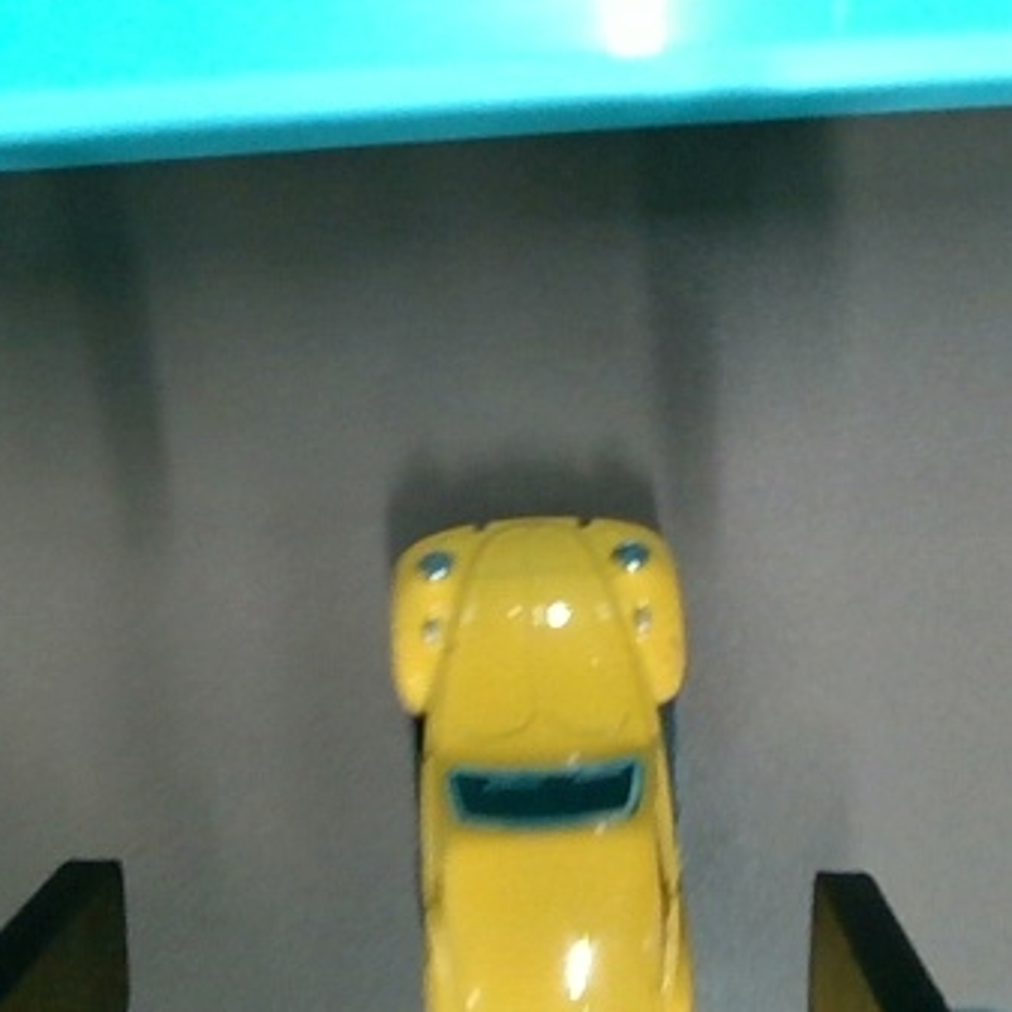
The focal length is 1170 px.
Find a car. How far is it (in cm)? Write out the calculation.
Pixel: (542, 800)
Endpoints: (420, 818), (678, 811)
Apparent span = √((678 - 420)² + (818 - 811)²) = 258 px
Real span ≈ 3.9 cm
Depth = focal length · real span / apparent span = 1170 · 3.9 / 258 = 17.7 cm
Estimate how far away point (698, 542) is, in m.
0.208
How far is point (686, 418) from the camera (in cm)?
20.3
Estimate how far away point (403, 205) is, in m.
0.195
